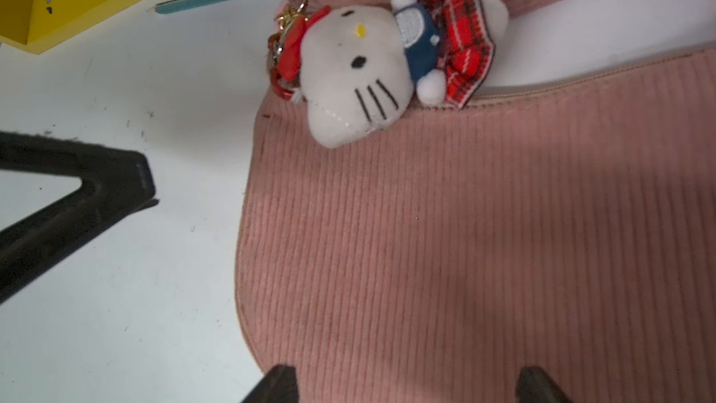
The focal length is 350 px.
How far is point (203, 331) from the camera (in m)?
0.208
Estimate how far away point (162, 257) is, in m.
0.231
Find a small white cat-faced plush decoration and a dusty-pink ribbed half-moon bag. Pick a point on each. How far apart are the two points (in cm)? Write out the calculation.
Small white cat-faced plush decoration: pixel (373, 56), depth ≈ 13.3 cm
Dusty-pink ribbed half-moon bag: pixel (635, 228), depth ≈ 12.0 cm
Gap in the image plane ≈ 10.9 cm
Depth gap = 13.3 - 12.0 = 1.3 cm
Total distance = sqrt(gap in the image plane^2 + depth gap^2) = sqrt(10.9^2 + 1.3^2) = 11.0 cm
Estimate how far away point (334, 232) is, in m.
0.159
